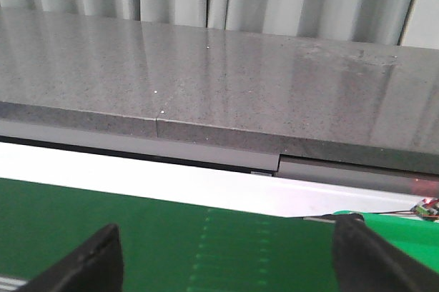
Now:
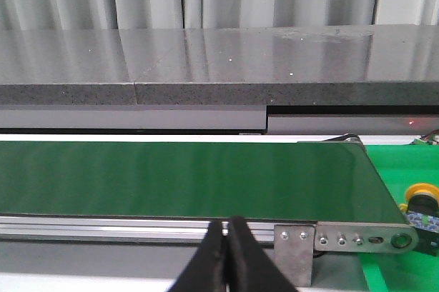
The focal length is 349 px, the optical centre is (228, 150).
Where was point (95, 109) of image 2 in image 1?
[116, 135]
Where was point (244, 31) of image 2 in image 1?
[267, 40]
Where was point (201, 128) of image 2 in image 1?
[215, 163]
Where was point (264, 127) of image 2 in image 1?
[275, 169]
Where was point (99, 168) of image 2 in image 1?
[121, 230]
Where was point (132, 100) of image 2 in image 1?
[153, 133]
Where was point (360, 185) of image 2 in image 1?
hidden
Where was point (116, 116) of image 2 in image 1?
[135, 143]
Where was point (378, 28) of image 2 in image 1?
[403, 54]
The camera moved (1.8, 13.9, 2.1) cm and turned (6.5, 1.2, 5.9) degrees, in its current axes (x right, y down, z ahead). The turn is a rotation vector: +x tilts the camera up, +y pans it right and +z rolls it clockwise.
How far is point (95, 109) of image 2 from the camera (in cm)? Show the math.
Match in image 1: (116, 135)
Lens distortion: small
Corrected for the turn = (116, 135) rotated by (-6.5, -1.2, -5.9) degrees = (109, 187)
Parallax in y = 187 − 109 = 78 px
Pixels from centre = 187 − 150 = 37 px
Depth = (focal length × move down − pixels from centre × move ahead) ÷ parallax = (349 × 13.9 − 37 × 2.1) ÷ 78 = (4851.1 − 77.7) ÷ 78 = 4773.4 ÷ 78 = 61.2 cm
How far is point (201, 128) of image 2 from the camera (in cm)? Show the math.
Match in image 1: (215, 163)
Lens distortion: small
Corrected for the turn = (215, 163) rotated by (-6.5, -1.2, -5.9) degrees = (211, 205)
Parallax in y = 205 − 128 = 77 px
Pixels from centre = 205 − 150 = 55 px
Depth = (focal length × move down − pixels from centre × move ahead) ÷ parallax = (349 × 13.9 − 55 × 2.1) ÷ 77 = (4851.1 − 115.5) ÷ 77 = 4735.6 ÷ 77 = 61.5 cm
